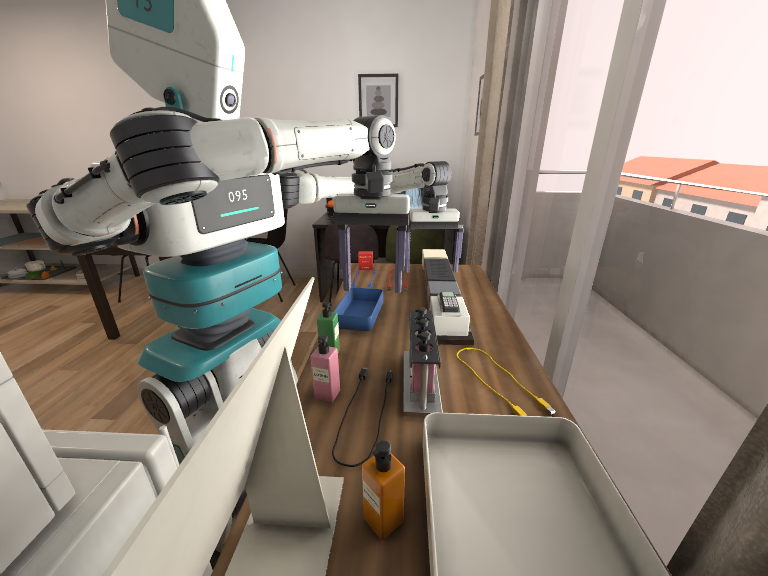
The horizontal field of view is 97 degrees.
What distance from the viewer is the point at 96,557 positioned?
0.480 meters

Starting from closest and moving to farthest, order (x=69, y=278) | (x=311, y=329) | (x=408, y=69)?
(x=311, y=329) → (x=408, y=69) → (x=69, y=278)

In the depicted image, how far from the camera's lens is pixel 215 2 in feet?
1.881

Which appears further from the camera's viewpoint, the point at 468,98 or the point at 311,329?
the point at 468,98

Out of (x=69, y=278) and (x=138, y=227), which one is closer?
(x=138, y=227)

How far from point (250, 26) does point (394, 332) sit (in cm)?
312.8

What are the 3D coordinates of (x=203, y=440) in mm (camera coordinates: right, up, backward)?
(-103, -87, -191)

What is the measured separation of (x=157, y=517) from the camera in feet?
0.527

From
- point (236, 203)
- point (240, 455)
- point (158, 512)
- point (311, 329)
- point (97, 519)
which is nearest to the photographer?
point (158, 512)

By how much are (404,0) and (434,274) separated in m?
2.657

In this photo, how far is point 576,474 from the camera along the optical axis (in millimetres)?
567

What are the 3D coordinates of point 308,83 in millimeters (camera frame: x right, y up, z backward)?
(-657, 1778, -2932)

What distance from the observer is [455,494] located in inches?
21.07

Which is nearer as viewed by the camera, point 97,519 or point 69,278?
point 97,519

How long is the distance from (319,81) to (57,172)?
9.205 ft

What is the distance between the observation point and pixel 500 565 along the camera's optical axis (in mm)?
445

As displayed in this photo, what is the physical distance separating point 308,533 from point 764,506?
554 mm

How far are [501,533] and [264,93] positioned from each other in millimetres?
3470

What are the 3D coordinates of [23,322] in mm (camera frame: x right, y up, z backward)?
(-2947, -282, -2756)

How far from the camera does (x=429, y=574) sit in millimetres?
439

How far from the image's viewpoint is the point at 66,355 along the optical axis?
232.3cm

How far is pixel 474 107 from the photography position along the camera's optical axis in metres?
2.680

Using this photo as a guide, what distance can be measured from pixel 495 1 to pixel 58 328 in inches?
144.22
